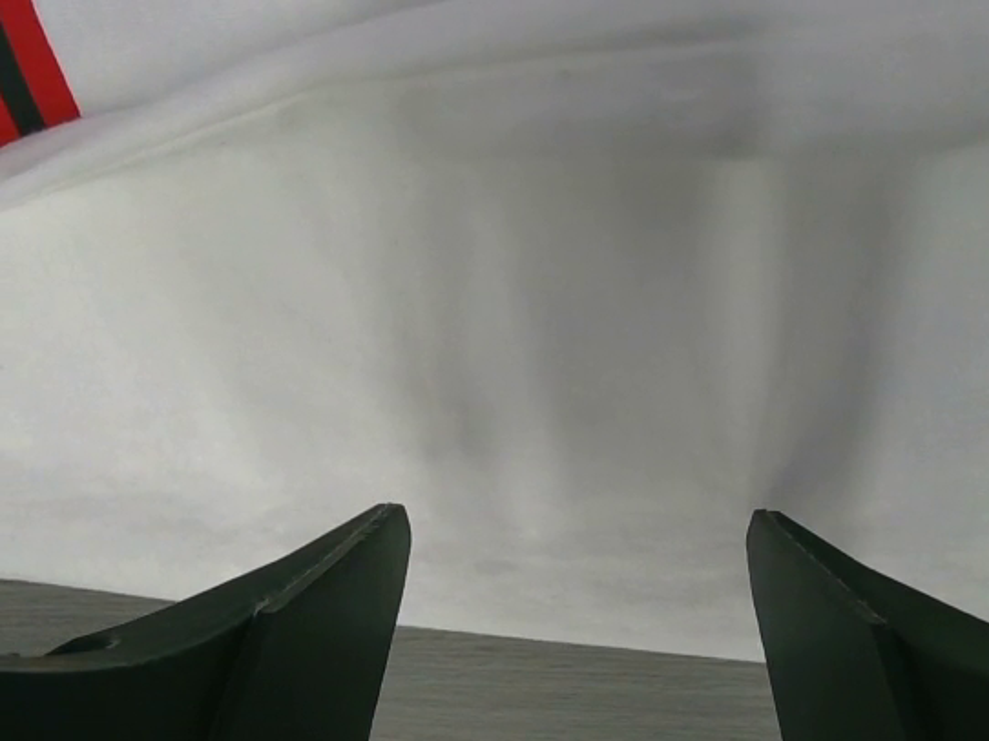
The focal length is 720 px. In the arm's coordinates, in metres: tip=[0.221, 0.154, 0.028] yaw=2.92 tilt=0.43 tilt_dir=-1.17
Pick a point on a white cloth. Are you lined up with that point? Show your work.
White cloth: at (581, 281)
Where the gripper would land: (592, 481)
Gap right in the picture ≈ -0.002 m
Gap up in the picture ≈ 0.047 m
Picture right, in the arm's axes = (cos(yaw), sin(yaw)) = (cos(2.92), sin(2.92)) = (-0.976, 0.220)
Picture up, in the arm's axes = (-sin(yaw), cos(yaw)) = (-0.220, -0.976)
Move = gap right · picture right + gap up · picture up = -0.002 · (-0.976, 0.220) + 0.047 · (-0.220, -0.976) = (-0.008, -0.046) m
Target = tip + move = (0.221, 0.154) + (-0.008, -0.046) = (0.213, 0.108) m
Length of the move = √((-0.008)² + (-0.046)²) = 0.047 m
Lined up (within 0.02 m)? 0.047 ≥ 0.02, so no
